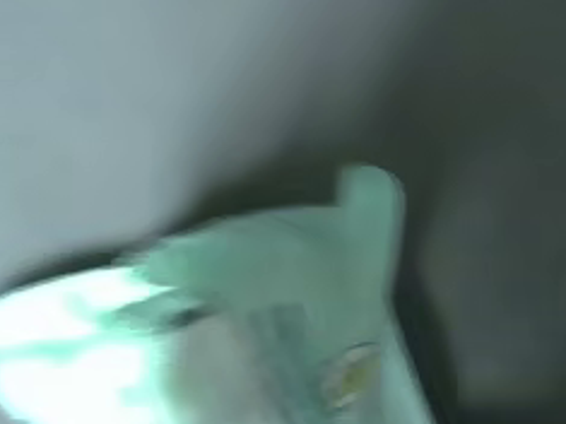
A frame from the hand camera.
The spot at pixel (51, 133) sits 6 inches from the camera.
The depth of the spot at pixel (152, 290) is 5 inches.
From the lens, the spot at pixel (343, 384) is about 5 inches away.
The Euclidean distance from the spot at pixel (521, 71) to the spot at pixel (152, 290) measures 3 inches.
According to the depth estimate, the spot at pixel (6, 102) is 6 inches from the camera.
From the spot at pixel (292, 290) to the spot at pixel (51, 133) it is 2 inches.
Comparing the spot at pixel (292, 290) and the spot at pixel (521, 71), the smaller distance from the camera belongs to the spot at pixel (292, 290).
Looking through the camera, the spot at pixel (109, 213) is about 6 inches away.
